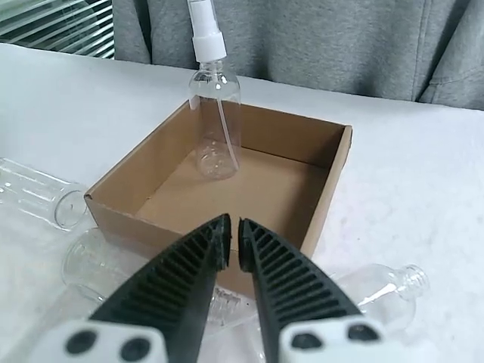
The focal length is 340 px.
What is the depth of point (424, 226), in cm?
26.9
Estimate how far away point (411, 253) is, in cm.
25.0
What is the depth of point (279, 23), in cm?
39.2
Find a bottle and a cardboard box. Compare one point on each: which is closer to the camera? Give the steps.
Bottle: at (215, 121), depth ≈ 27.8 cm
Cardboard box: at (288, 136), depth ≈ 30.6 cm
Depths: 27.8 < 30.6
Answer: bottle
